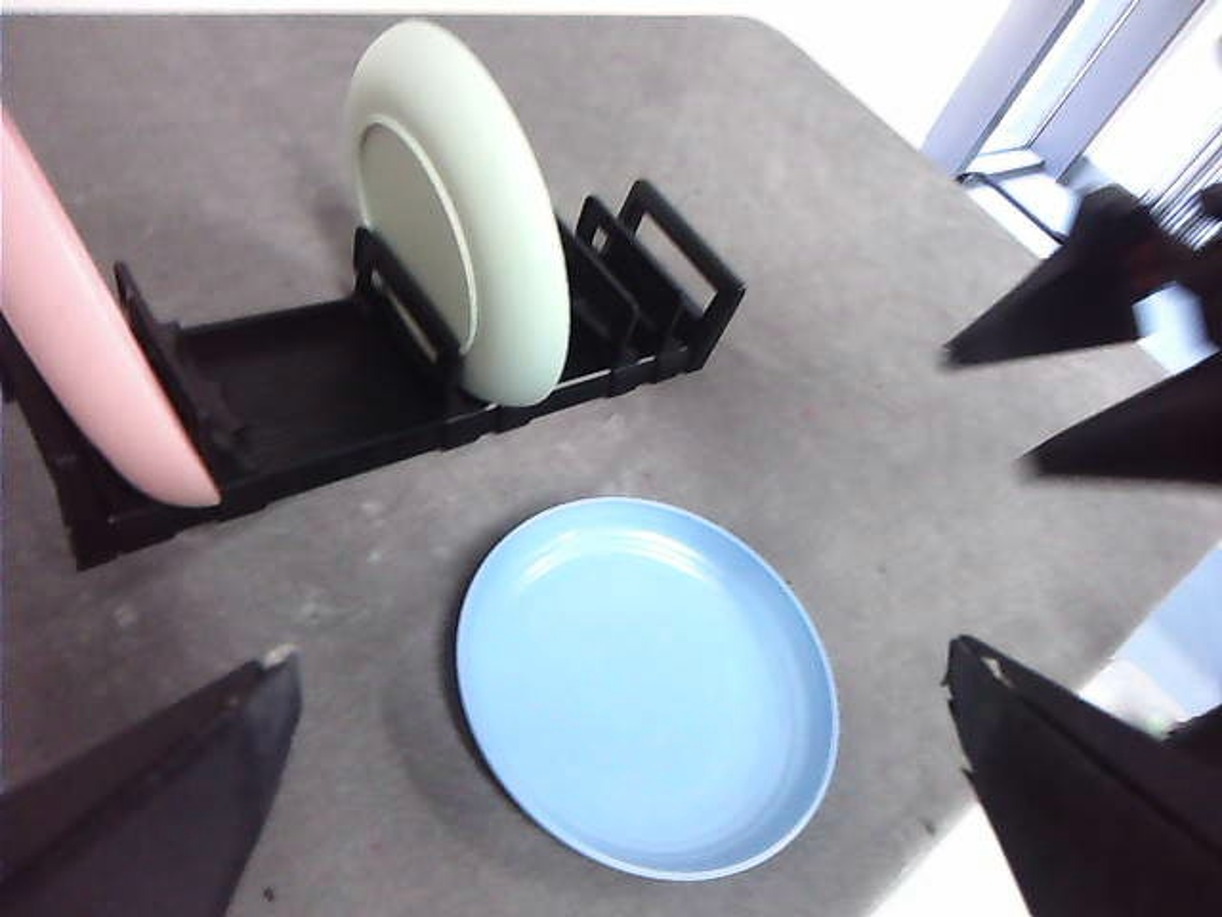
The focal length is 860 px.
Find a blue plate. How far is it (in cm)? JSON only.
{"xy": [648, 681], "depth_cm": 45.2}
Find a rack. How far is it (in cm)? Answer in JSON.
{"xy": [382, 390], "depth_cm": 50.9}
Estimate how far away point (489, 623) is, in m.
0.434
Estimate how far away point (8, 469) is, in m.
0.409
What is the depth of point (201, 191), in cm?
56.8
